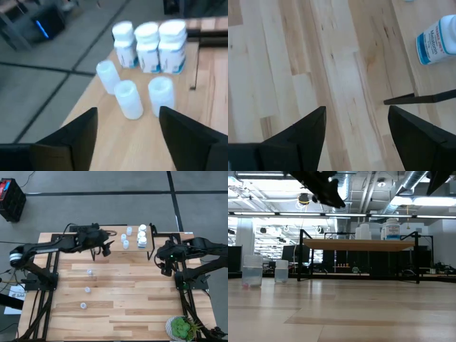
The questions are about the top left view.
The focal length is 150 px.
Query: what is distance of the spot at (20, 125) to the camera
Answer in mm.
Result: 1834 millimeters.
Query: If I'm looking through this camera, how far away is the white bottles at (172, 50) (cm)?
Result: 24.6 centimeters.
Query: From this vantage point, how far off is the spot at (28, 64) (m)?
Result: 2.883 meters.
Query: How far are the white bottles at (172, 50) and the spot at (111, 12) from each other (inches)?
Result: 133.7 inches.
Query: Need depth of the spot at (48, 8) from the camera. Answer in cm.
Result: 298.8 centimeters.
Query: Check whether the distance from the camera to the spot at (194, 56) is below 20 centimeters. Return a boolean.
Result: False
